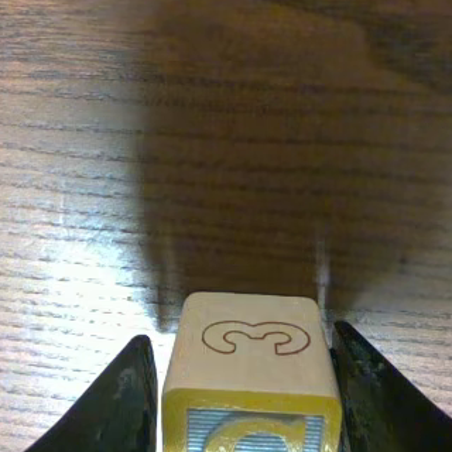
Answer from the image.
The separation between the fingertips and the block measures 2.3 cm.
